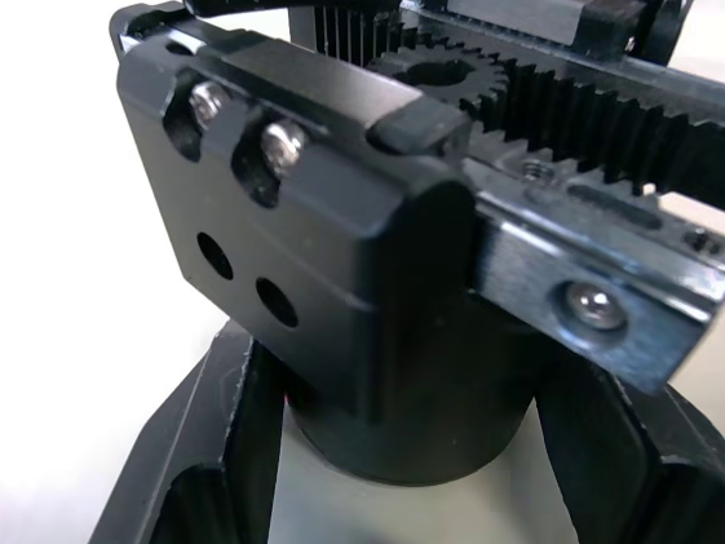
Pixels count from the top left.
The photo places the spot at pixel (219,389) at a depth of 6.5 cm.
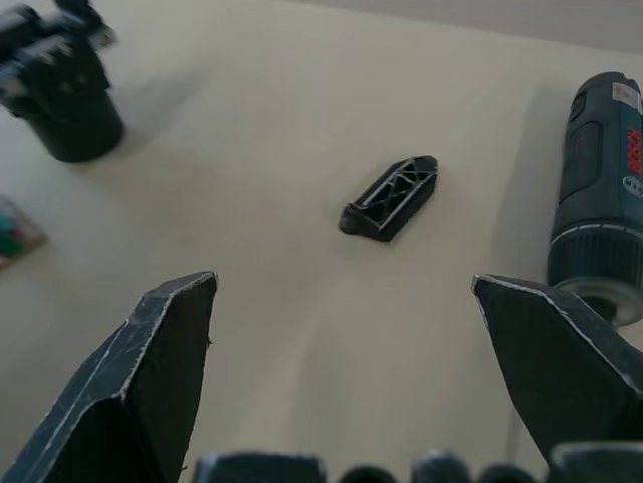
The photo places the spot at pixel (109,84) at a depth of 23.8 cm.
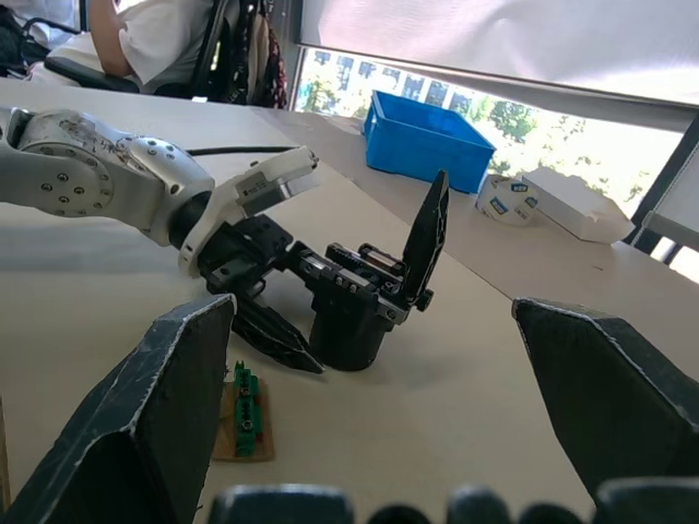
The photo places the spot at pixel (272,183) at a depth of 25.6 cm.
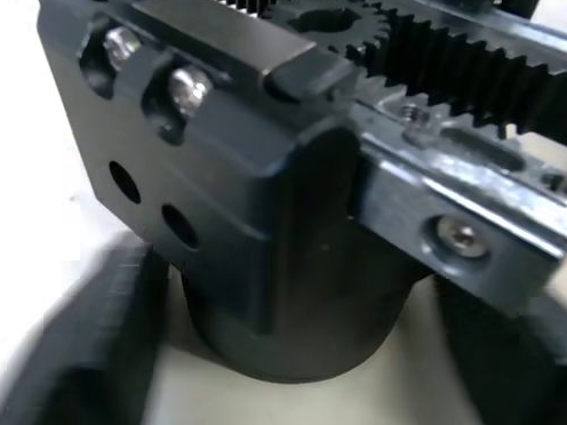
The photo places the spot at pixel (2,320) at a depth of 8.8 cm.
